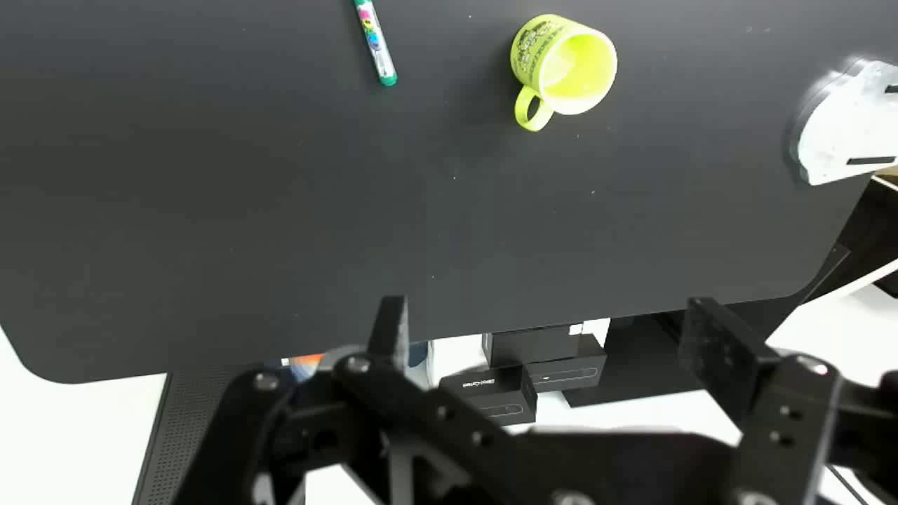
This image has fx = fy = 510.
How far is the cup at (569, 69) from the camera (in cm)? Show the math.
Real size ≈ 10.9 cm
Opposite edges: (515, 74), (616, 66)
Apparent size = √((616 − 515)² + (74 − 66)²) = 101 px
Distance from the camera = focal length × real size / apparent size = 510 × 10.9 / 101 = 55.0 cm
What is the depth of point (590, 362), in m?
1.09
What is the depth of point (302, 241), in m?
0.68
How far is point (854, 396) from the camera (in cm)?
11.3
